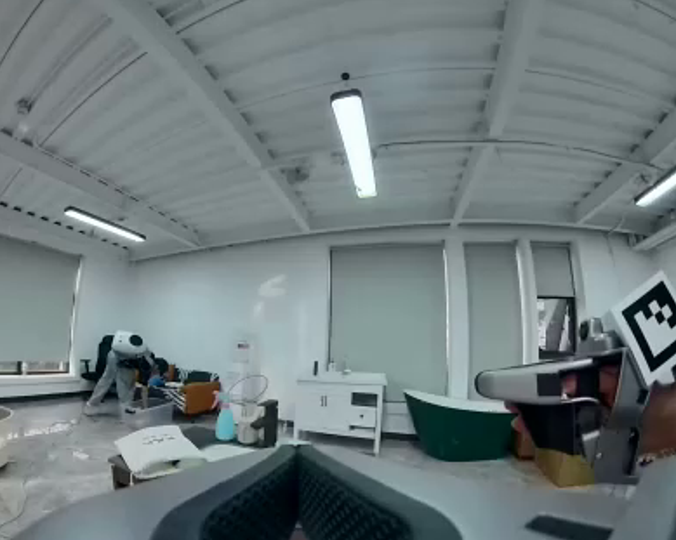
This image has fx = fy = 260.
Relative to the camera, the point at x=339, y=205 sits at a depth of 332 cm.
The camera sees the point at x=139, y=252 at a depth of 417 cm.
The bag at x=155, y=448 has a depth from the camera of 53 cm.
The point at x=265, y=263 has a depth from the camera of 373 cm.
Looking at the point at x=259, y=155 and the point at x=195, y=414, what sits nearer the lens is the point at x=259, y=155.
